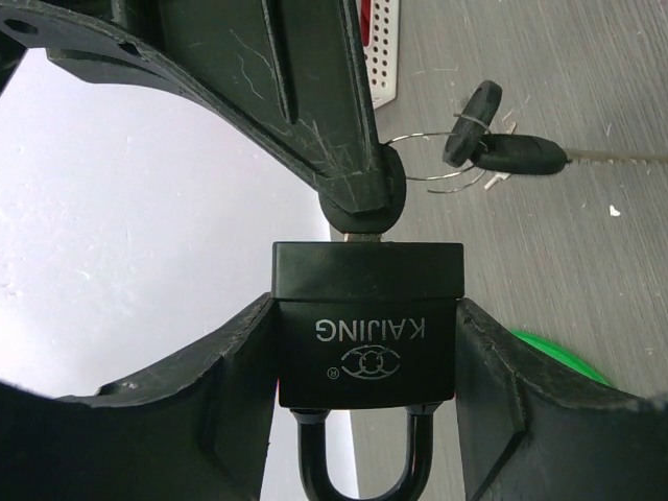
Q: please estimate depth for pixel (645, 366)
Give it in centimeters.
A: About 30.4cm.
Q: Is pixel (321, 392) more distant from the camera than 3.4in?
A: Yes.
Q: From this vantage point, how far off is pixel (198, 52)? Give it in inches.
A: It's 5.1in away.
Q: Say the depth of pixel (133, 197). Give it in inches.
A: Its depth is about 28.8in.
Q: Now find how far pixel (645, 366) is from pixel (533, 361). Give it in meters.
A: Somewhere around 0.290m.
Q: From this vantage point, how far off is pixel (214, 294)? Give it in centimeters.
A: It's roughly 73.2cm from the lens.
